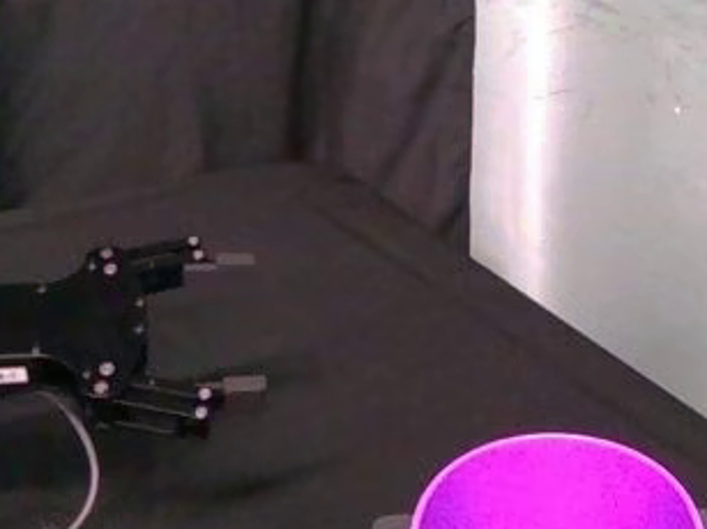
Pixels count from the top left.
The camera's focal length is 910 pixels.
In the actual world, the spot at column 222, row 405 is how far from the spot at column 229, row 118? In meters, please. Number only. 0.523
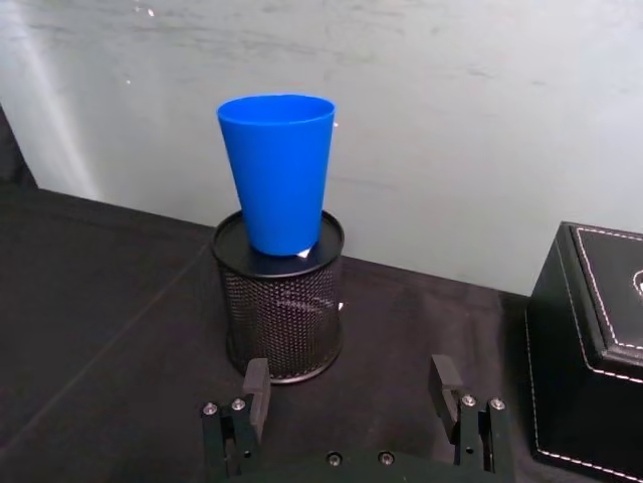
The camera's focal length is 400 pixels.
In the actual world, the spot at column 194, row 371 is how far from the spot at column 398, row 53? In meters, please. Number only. 0.464
